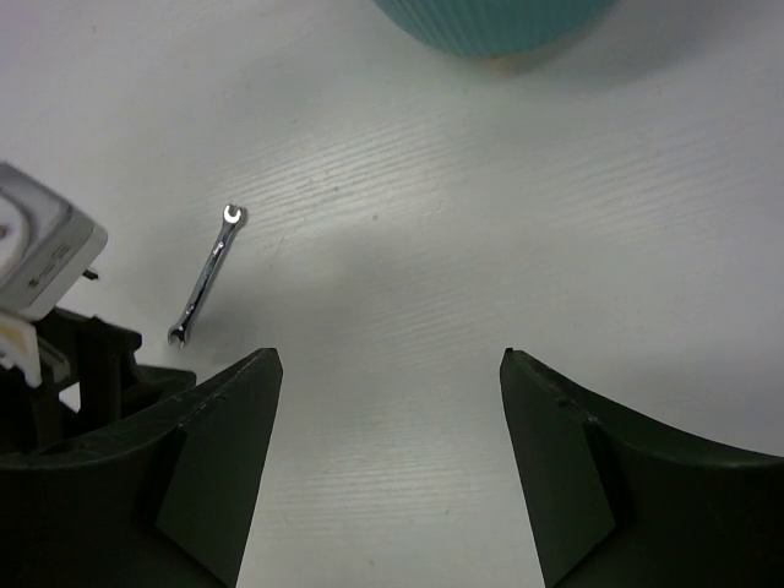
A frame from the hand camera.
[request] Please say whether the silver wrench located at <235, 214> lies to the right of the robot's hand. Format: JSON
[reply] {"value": false}
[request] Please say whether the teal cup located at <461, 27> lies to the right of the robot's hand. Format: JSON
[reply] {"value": true}
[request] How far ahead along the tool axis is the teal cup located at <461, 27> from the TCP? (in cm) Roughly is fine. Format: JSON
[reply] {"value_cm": 13}
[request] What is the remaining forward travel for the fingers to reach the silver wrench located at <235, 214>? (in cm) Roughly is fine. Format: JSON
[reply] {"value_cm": 15}
